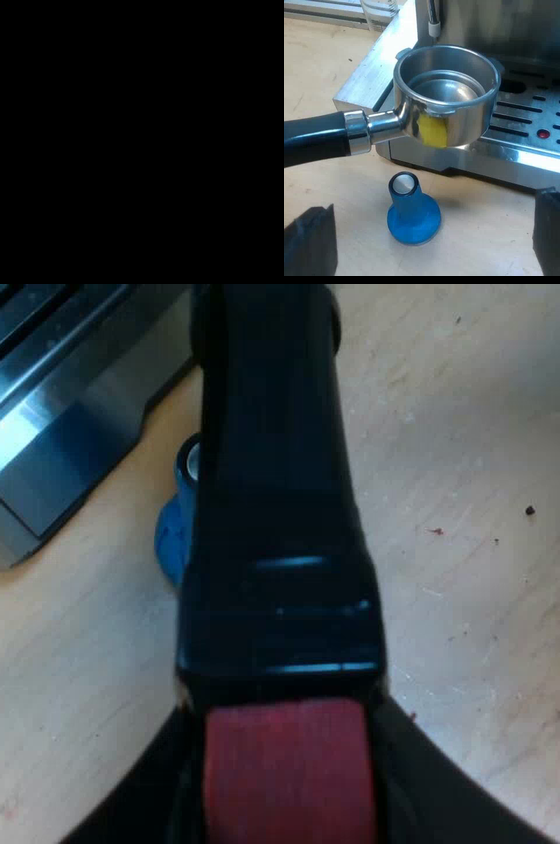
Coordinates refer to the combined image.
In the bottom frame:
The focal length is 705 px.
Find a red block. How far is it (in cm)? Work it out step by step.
Pixel: (285, 797)
Endpoints: (203, 771), (372, 771)
Apparent span = 372 - 203 = 169 px
Real span ≈ 2.0 cm
Depth = focal length * real span / apparent span = 705 * 2.0 / 169 = 8.3 cm
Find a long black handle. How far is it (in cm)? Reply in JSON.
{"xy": [277, 494], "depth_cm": 9.4}
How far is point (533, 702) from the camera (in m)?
0.26
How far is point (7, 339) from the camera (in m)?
0.24
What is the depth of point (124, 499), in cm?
28.6
